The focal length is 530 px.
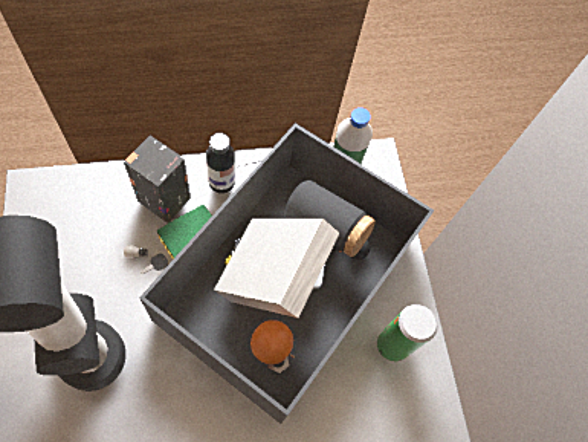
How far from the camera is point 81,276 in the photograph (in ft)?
2.812

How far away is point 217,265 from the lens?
887 millimetres

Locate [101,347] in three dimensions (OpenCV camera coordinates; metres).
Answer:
(-0.279, 0.185, 0.740)

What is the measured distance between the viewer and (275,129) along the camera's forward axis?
4.940 feet

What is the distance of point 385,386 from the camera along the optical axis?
829mm

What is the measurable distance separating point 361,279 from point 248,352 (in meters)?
0.226

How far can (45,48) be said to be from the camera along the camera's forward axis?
43.75 inches

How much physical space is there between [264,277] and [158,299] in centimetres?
17.8

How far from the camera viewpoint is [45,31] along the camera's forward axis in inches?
42.26

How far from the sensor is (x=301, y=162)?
954mm

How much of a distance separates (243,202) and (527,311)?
65.3 cm

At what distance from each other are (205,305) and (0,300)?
1.444 ft

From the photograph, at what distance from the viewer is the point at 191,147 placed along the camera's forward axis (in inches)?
59.82

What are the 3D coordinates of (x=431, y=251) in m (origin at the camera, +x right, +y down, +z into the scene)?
(0.397, 0.092, 1.599)

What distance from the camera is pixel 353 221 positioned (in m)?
0.806

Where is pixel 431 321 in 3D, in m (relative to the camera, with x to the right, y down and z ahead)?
(0.186, 0.138, 0.742)
